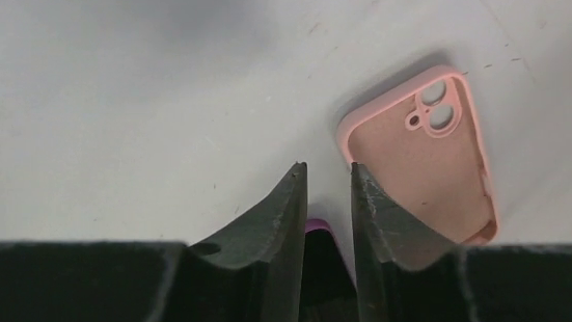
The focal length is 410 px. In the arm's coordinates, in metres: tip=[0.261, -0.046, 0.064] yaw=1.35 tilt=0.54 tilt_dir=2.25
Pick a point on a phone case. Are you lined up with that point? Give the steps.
Phone case: at (426, 157)
Going straight down, the gripper lands at: (289, 112)
Error right in the picture ≈ 0.080 m
Error up in the picture ≈ -0.042 m
Picture right, in the arm's axes = (cos(yaw), sin(yaw)) = (cos(1.35), sin(1.35)) = (0.219, 0.976)
Picture up, in the arm's axes = (-sin(yaw), cos(yaw)) = (-0.976, 0.219)
Move = error right × picture right + error up × picture up = 0.080 × (0.219, 0.976) + (-0.042) × (-0.976, 0.219) = (0.059, 0.069) m
Target = tip + move = (0.261, -0.046) + (0.059, 0.069) = (0.320, 0.023) m
Length of the move = √(0.059² + 0.069²) = 0.091 m
Lined up (within 0.02 m)? 0.091 ≥ 0.02, so no
